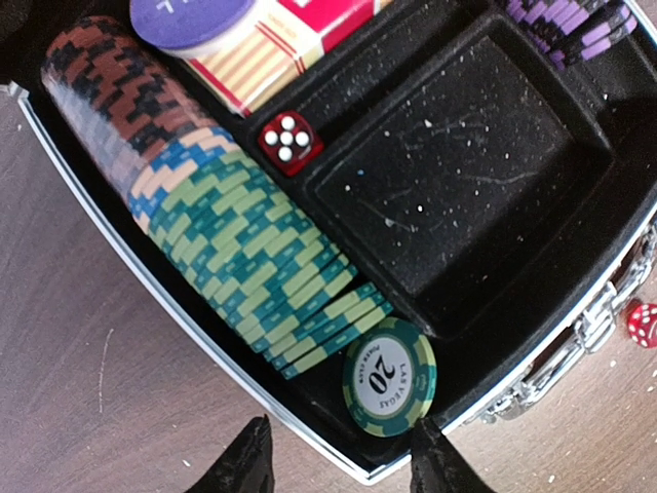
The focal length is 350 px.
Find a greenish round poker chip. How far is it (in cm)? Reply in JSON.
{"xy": [391, 372], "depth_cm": 10.3}
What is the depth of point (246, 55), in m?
0.093
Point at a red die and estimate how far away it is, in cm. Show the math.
Position in the image: (291, 143)
Opposite edges: (271, 159), (308, 124)
Apparent size = sqrt((308 - 271)^2 + (159 - 124)^2) = 51 px
Physical size: about 1.6 cm
Distance = focal length * physical size / apparent size = 350 * 1.6 / 51 = 11.0 cm
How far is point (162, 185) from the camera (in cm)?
8.1
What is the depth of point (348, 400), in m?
0.112
